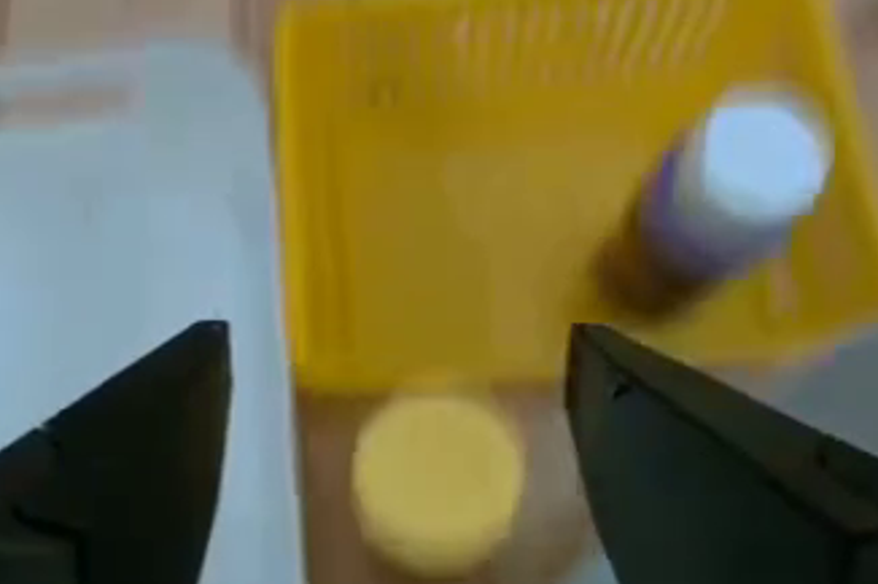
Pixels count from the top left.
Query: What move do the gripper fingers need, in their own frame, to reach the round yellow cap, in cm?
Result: 1 right, 5 down, 4 forward
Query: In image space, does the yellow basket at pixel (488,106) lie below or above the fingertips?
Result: above
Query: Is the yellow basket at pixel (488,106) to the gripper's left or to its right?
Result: right
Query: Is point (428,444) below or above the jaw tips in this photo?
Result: below
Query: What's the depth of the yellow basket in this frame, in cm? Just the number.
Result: 29
